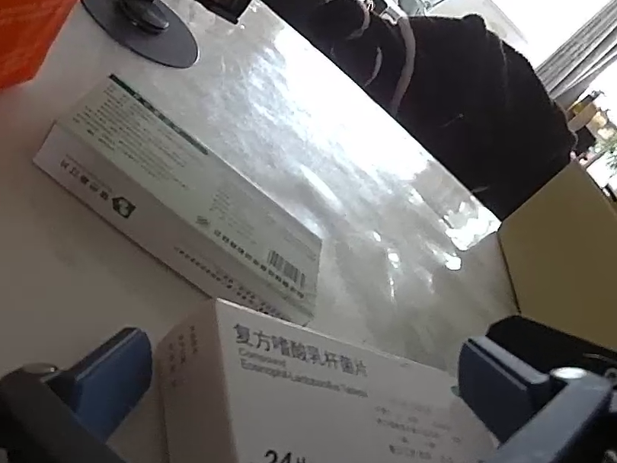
Prompt: Suppose the image is mirrored across its horizontal midline. Is the tan cardboard box at pixel (593, 272) then right or left of centre?
Response: Right

Prompt: Which way should the camera turn, right or left, for the tan cardboard box at pixel (593, 272) to still be visible after whatever is at the centre of the current view has left the frame?
Response: Right

